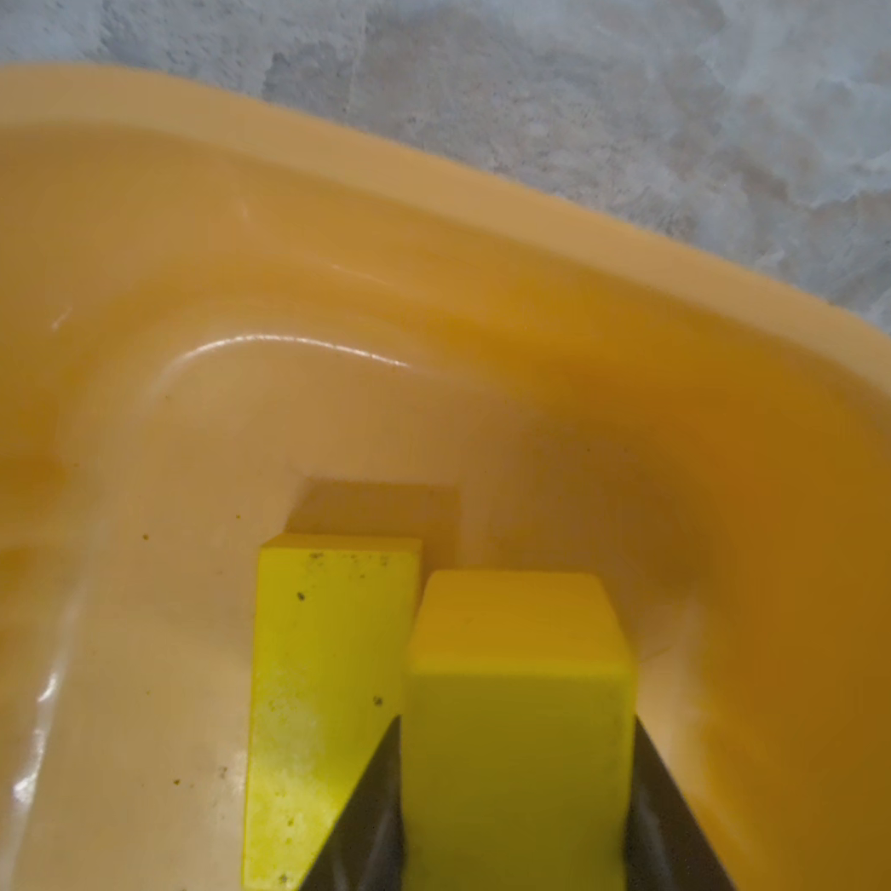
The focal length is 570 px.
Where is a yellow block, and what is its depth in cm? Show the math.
Location: (521, 680)
Edges: (401, 730), (633, 730)
Span in pixels = 633 − 401 = 232 px
Actual span ≈ 2.9 cm
Distance = focal length × actual span / span in pixels = 570 × 2.9 / 232 = 7.1 cm
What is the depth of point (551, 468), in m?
0.125
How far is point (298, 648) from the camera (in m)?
0.104
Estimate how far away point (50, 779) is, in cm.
11.8
